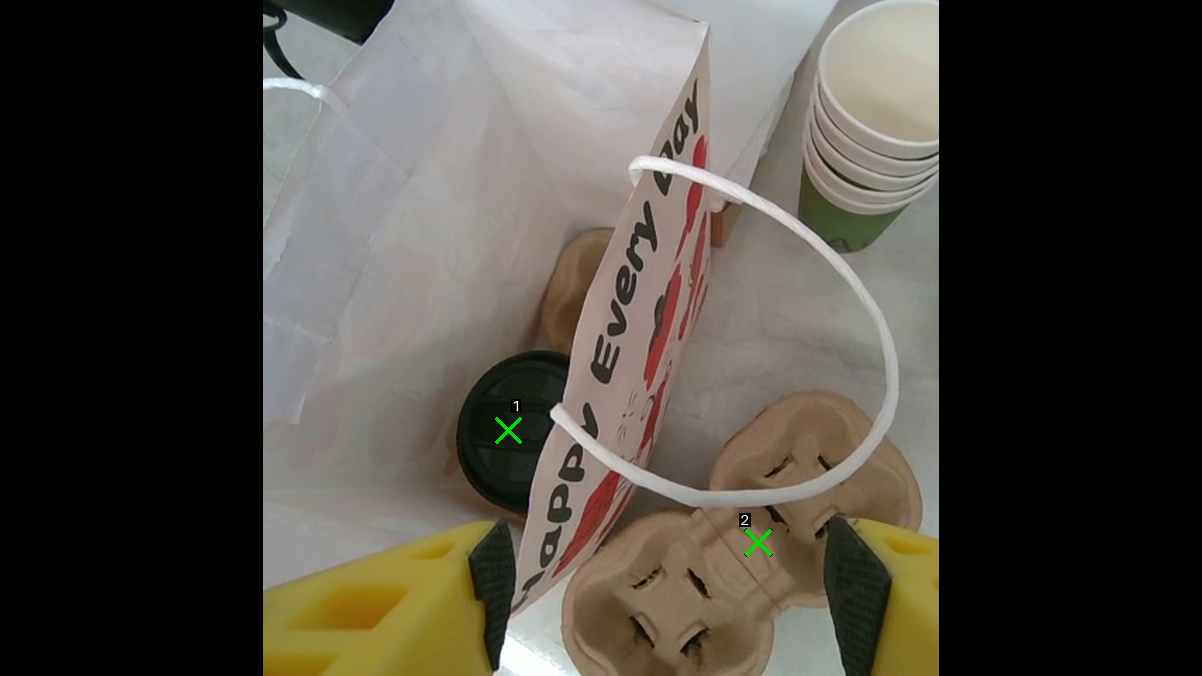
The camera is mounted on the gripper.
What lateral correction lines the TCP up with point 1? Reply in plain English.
The TCP must translate sideways to align with point 1, by 8.4 cm left.
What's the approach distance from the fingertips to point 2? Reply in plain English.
Along where the gripper points, the separation between its tips and point 2 is 15.7 cm.
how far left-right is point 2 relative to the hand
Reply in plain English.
Compared with the fingertips, point 2 sits off to the side by 5.2 cm right.
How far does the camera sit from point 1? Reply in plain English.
The camera's distance to point 1 comes out to 30.0 cm.
